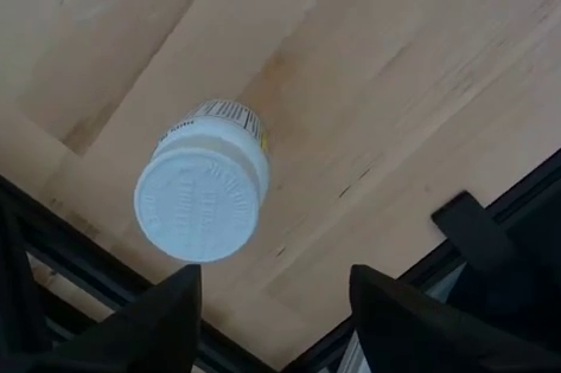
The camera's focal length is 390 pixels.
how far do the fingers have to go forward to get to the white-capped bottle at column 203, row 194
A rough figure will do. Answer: Approx. 4 cm.
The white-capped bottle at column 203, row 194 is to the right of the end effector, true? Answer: nope
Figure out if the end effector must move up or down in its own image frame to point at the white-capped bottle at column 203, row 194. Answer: Up, in the camera frame.
